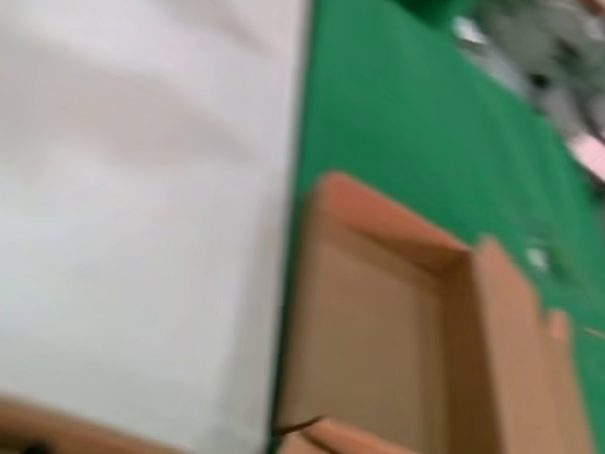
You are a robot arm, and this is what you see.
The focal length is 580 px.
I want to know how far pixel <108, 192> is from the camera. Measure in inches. around 16.7in
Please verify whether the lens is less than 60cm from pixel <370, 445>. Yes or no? yes
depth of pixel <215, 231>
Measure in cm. around 46.4cm
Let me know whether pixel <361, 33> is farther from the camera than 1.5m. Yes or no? no
